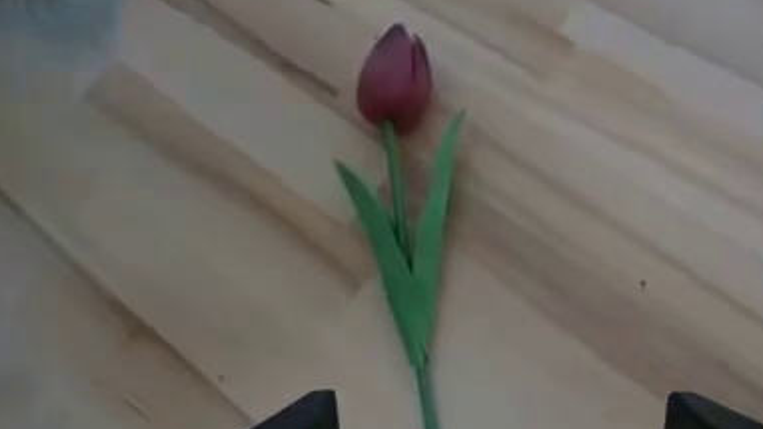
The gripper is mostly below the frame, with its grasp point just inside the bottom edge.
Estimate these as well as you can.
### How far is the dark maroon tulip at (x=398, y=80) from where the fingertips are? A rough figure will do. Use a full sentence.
The Euclidean distance from the gripper fingertips to the dark maroon tulip at (x=398, y=80) is 9 in.

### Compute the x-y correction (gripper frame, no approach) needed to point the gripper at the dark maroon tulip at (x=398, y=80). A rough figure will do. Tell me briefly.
Go 1 in left and 2 in up.

